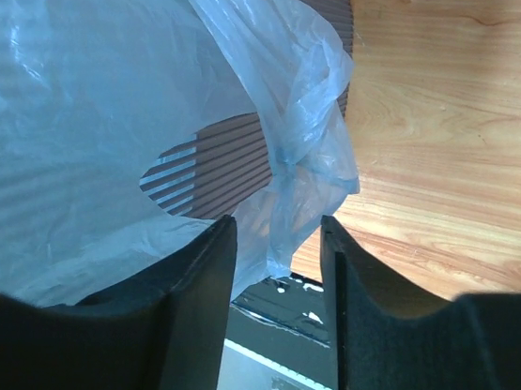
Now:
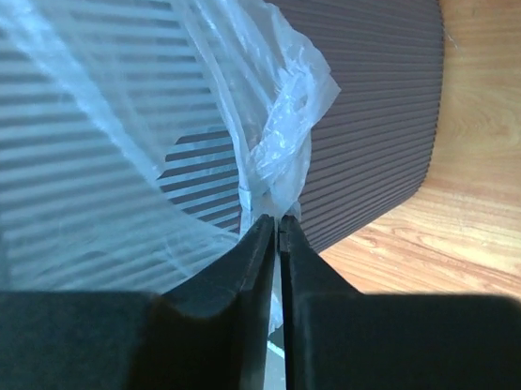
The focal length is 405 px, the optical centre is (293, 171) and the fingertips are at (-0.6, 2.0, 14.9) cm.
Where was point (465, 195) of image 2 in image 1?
[367, 176]
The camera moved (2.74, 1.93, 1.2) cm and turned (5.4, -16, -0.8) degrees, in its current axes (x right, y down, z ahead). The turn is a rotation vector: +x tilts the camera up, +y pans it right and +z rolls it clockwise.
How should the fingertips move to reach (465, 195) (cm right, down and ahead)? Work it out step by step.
Same point in image 1: (367, 176)
Lens distortion: small
Corrected for the turn = (367, 176) rotated by (-5.4, 16, 0.8) degrees = (494, 219)
Shift in x = 494 − 465 = 29 px
Pixels from centre = 494 − 293 = 201 px
Depth = (focal length × move right − pixels from centre × move ahead) / shift = (405 × 2.74 − 201 × 1.2) / 29 = (1109.7 − 241.2) / 29 = 868.5 / 29 = 29.9 cm
Right of the camera = (x − centre x) × depth / focal length = (465 − 293) × 29.9 / 405 = 12.7 cm
Down from the camera = (y − centre y) × depth / focal length = (195 − 171) × 29.9 / 405 = 1.8 cm
Offset = (right, down, depth) − fingertips = (12.7, 1.8, 29.9) − (-0.6, 2.0, 14.9) = (13.3, -0.2, 15.0) cm
Between the fingers? no
